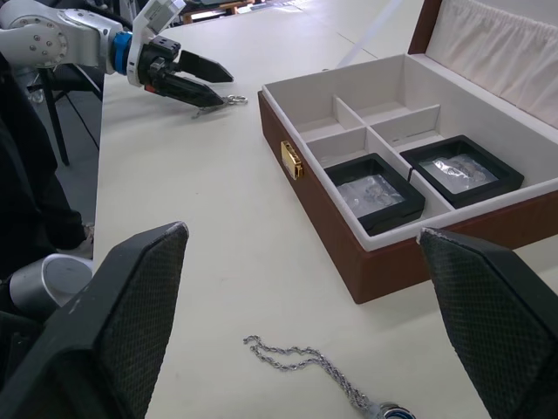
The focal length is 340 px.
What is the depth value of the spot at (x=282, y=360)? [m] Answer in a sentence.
Relative to the camera, the spot at (x=282, y=360) sits at a depth of 0.201 m.
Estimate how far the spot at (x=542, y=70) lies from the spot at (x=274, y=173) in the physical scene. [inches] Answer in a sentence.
The distance from the spot at (x=274, y=173) to the spot at (x=542, y=70) is 9.1 in.
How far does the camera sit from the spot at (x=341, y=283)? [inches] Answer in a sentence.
From the viewpoint of this photo, the spot at (x=341, y=283) is 9.3 in away.
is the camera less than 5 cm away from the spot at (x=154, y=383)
no
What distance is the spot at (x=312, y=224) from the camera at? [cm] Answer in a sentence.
The estimated depth of the spot at (x=312, y=224) from the camera is 27.5 cm.
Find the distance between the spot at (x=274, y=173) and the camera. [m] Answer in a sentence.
From the viewpoint of this photo, the spot at (x=274, y=173) is 0.327 m away.
